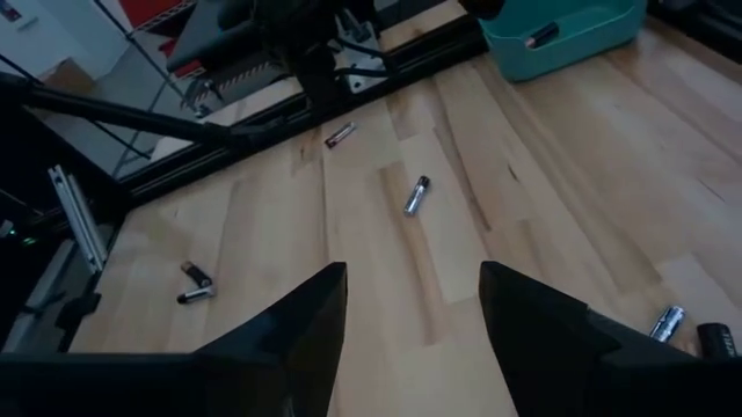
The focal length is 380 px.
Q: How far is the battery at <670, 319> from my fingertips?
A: 19.8 centimeters
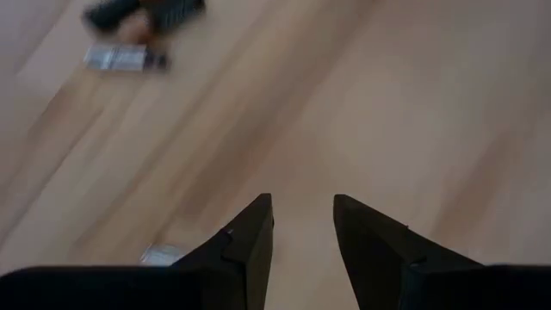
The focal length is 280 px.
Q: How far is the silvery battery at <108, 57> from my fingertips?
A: 13.2 centimeters
